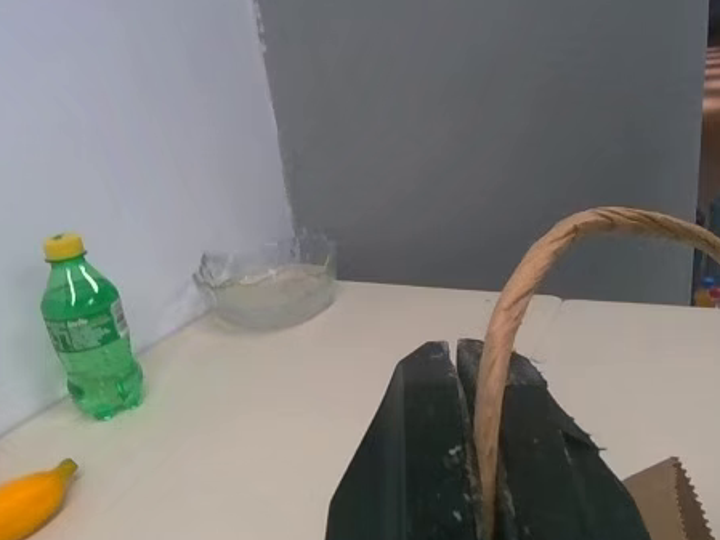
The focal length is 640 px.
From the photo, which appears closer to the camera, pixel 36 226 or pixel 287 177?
pixel 36 226

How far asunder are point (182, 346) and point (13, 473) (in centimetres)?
21.5

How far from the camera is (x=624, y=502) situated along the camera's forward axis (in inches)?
2.38

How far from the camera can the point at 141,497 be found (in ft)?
1.479

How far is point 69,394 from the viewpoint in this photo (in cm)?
57.3

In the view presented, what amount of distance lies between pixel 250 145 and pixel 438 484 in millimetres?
808

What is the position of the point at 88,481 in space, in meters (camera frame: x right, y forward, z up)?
(-0.203, 0.480, -0.160)

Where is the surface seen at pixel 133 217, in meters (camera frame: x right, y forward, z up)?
(-0.234, 0.679, 0.054)

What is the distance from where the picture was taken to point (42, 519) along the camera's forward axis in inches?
16.88

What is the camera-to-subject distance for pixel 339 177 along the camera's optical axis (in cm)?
87.3

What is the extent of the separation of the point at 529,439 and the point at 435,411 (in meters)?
0.011

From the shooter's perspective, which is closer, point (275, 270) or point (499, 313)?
point (499, 313)

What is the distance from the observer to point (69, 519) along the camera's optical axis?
43.9 centimetres

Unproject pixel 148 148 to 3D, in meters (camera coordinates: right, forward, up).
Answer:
(-0.222, 0.691, 0.128)

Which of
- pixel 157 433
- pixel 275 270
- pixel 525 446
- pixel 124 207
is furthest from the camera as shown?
pixel 275 270

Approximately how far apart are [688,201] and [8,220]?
2.304ft

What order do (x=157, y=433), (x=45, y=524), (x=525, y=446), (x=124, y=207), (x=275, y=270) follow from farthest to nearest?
(x=275, y=270) → (x=124, y=207) → (x=157, y=433) → (x=45, y=524) → (x=525, y=446)

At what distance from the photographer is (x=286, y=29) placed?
2.713 feet

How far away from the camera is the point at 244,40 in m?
0.816

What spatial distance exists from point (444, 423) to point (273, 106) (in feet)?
2.775

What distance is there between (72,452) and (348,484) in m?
0.528

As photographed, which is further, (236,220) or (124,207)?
(236,220)

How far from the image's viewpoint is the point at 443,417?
0.222ft
